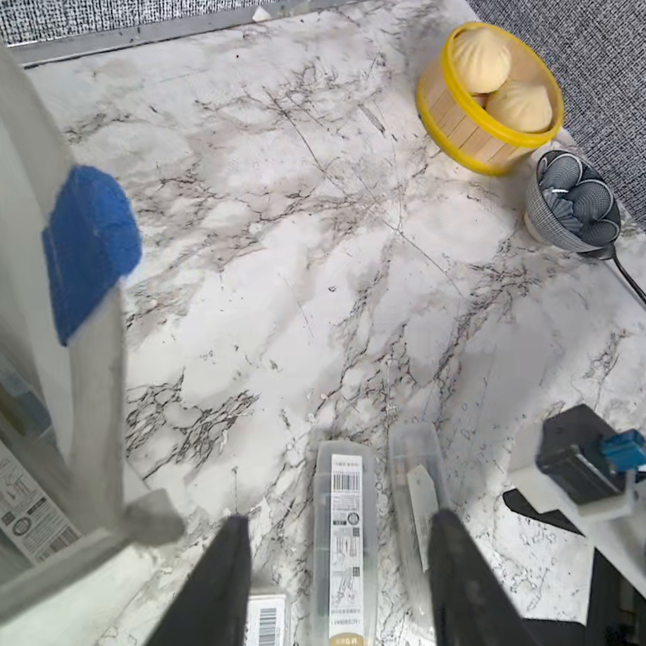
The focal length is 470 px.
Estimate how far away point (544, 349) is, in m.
0.482
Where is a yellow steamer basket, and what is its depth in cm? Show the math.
Pixel: (480, 143)
Edges: (440, 53), (535, 148)
Span in pixels = √((535 − 440)² + (148 − 53)²) = 134 px
True span ≈ 14.1 cm
Depth = focal length × true span ÷ span in pixels = 470 × 14.1 ÷ 134 = 49.5 cm
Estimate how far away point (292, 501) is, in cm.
33.5
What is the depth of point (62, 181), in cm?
14.7
